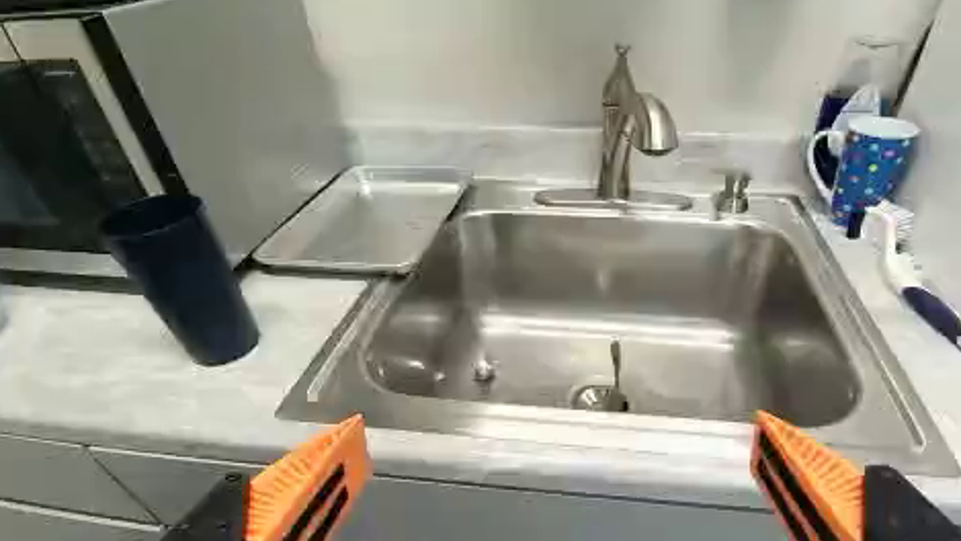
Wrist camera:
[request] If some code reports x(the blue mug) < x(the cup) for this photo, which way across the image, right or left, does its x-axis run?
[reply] left
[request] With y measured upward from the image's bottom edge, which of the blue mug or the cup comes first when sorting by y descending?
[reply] the blue mug
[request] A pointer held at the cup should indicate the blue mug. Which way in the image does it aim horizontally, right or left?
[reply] right
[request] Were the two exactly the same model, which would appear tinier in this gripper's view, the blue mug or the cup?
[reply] the blue mug
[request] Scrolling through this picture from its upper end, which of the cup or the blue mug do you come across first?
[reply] the blue mug
